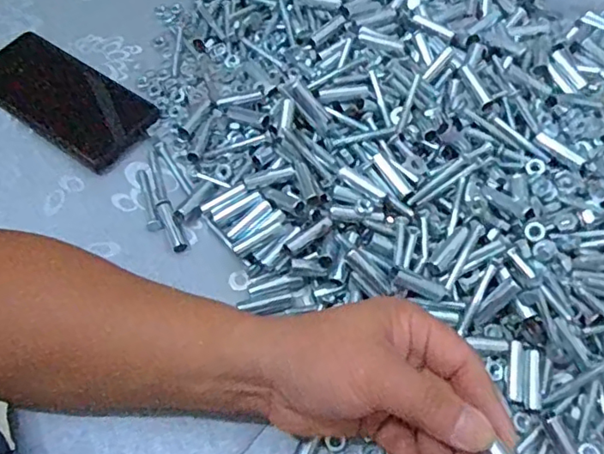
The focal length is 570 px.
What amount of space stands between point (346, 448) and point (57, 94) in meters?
0.368

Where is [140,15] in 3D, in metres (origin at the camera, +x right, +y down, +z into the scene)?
(-0.153, -0.201, 0.530)

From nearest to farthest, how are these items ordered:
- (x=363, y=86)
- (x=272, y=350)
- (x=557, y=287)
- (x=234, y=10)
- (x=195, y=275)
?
(x=272, y=350) < (x=557, y=287) < (x=195, y=275) < (x=363, y=86) < (x=234, y=10)

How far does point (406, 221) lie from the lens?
40.5 centimetres

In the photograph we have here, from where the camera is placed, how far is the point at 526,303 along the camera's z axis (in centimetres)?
37.4

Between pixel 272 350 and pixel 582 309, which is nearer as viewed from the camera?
pixel 272 350

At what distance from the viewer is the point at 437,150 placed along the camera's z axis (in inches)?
17.21

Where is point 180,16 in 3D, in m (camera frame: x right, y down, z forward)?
(-0.115, -0.200, 0.534)

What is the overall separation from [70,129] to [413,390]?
351 mm

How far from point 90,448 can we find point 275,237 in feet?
0.599

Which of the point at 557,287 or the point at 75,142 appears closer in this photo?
the point at 557,287

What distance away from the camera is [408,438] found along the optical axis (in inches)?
12.29

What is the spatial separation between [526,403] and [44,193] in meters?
0.376

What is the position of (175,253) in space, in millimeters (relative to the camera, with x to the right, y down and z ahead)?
(-94, 20, 422)

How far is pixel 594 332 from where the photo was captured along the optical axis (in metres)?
0.379

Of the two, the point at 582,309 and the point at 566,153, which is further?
the point at 566,153

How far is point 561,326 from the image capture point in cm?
38.0

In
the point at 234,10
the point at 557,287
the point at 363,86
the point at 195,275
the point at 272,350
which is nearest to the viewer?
the point at 272,350

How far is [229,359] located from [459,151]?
23.7 cm

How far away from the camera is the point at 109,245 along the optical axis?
0.424 m

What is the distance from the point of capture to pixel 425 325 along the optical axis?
31.3 centimetres

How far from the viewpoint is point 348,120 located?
1.485 ft

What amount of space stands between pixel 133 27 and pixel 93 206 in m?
0.195
